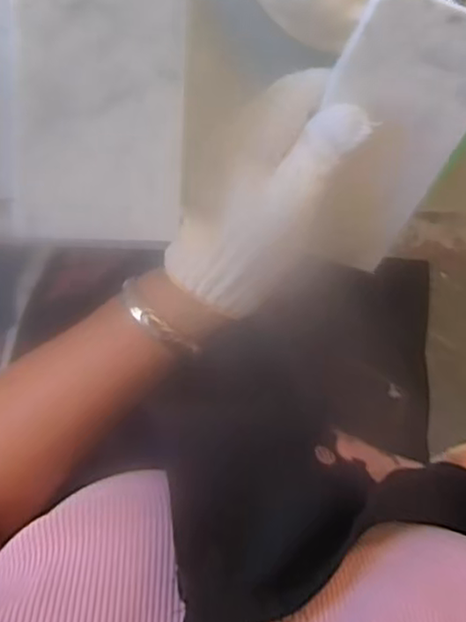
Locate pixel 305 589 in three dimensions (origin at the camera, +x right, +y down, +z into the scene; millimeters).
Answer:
(26, 102, 270)

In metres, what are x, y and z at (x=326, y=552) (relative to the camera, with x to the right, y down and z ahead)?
(0.036, 0.092, 0.282)

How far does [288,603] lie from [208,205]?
170mm

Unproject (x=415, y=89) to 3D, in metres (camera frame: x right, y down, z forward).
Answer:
(0.088, -0.108, 0.310)

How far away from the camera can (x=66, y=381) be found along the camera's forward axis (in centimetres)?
35.0

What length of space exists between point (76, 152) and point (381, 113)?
152mm

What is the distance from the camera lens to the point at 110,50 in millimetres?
260

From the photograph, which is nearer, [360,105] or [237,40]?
[360,105]

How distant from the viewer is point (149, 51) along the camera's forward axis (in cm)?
26.1

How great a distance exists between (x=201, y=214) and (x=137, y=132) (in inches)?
2.50

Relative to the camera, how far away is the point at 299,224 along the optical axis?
0.328 metres

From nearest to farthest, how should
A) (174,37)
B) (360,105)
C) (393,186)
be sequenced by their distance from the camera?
(174,37)
(360,105)
(393,186)

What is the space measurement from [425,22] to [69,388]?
0.254 meters

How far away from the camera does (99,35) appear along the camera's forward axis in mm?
258

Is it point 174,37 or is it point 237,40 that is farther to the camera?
point 237,40

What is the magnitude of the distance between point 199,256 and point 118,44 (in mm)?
111

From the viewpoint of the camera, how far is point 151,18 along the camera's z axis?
10.15 inches

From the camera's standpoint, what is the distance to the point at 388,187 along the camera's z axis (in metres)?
0.343

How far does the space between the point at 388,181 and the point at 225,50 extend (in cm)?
13.5

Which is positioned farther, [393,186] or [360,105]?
[393,186]

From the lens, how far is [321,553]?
0.281 meters

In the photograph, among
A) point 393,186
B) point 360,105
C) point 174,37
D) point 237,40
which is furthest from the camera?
point 237,40

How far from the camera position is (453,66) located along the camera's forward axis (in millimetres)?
303
